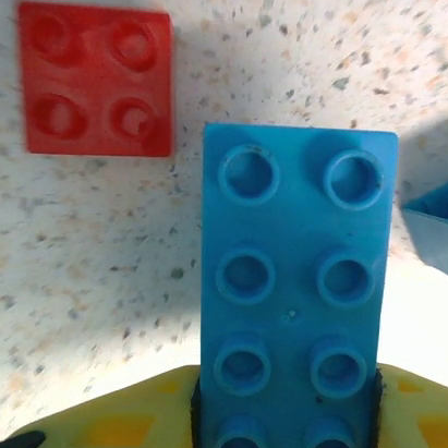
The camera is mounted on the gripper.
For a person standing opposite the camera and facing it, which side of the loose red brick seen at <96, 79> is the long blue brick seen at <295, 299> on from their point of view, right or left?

Left

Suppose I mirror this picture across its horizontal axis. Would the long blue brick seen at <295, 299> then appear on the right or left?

Right

